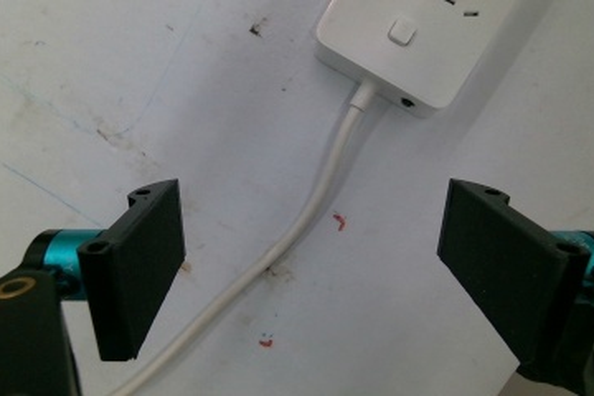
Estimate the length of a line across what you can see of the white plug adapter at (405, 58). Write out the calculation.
Physical size ≈ 8.9 cm
Opposite edges: (319, 58), (479, 58)
Size in pixels = 479 - 319 = 160 px
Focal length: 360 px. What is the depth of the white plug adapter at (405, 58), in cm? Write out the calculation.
Distance = focal length * physical size / size in pixels = 360 * 8.9 / 160 = 20.0 cm
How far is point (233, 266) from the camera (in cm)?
24.3
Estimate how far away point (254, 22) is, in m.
0.233
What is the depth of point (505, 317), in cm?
8.2
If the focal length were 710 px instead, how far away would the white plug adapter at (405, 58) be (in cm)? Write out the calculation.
Distance = focal length * physical size / size in pixels = 710 * 8.9 / 160 = 39.5 cm
